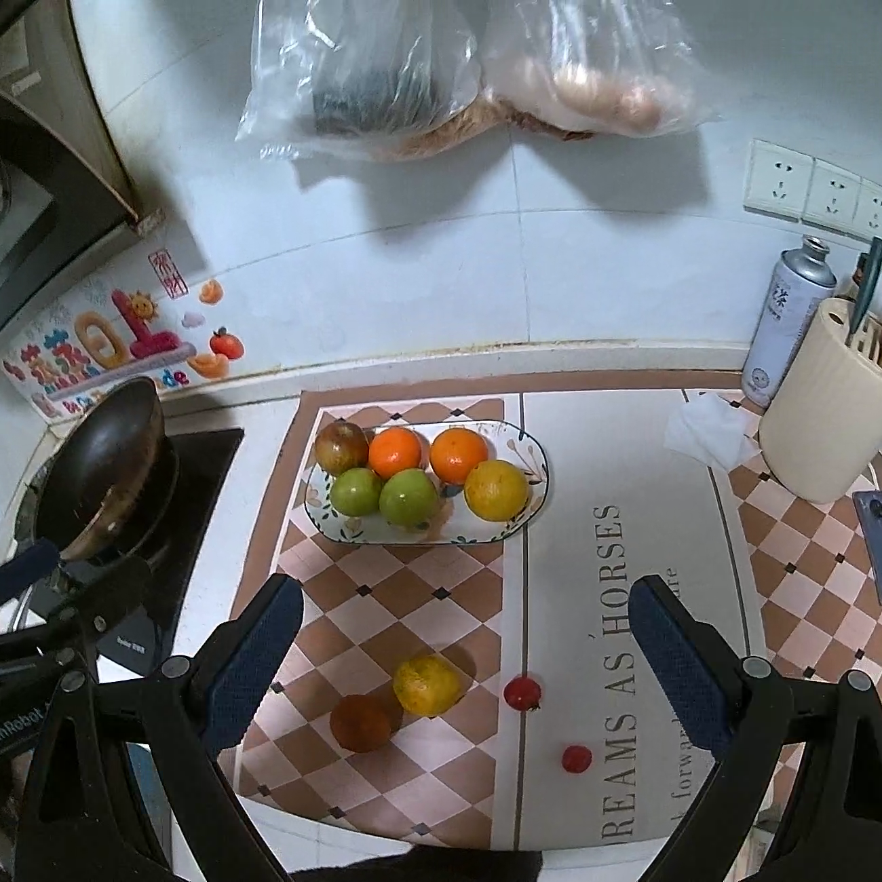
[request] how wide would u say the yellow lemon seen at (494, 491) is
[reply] Approximately 6.0 centimeters
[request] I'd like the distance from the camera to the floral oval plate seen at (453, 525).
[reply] Approximately 43.7 centimeters
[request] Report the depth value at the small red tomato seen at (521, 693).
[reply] Approximately 31.4 centimeters
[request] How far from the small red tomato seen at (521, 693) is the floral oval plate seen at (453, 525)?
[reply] Approximately 18.8 centimeters
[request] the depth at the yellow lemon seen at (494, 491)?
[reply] Approximately 39.1 centimeters
